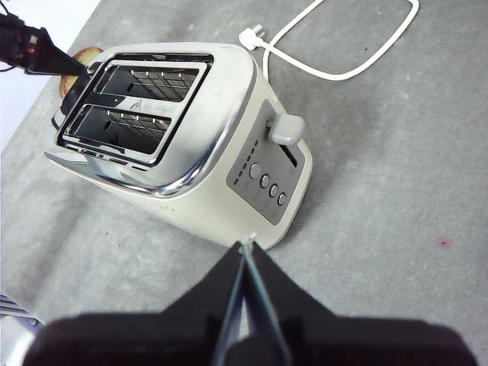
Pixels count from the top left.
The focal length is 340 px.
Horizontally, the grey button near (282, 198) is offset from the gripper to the right.
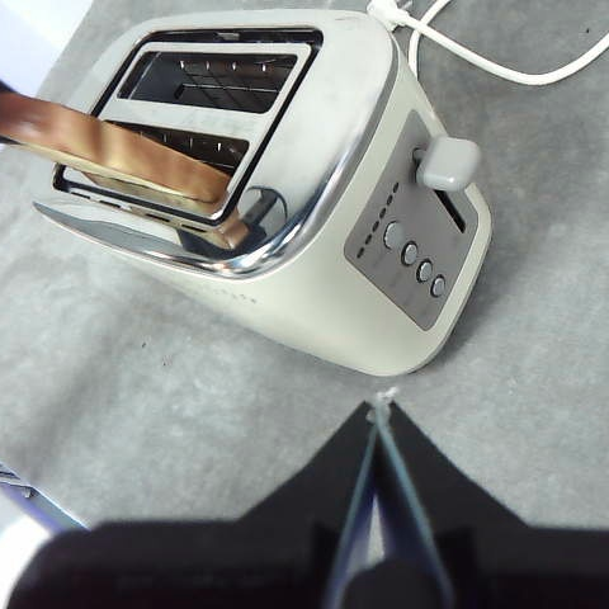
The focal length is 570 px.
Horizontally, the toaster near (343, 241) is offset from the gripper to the left.
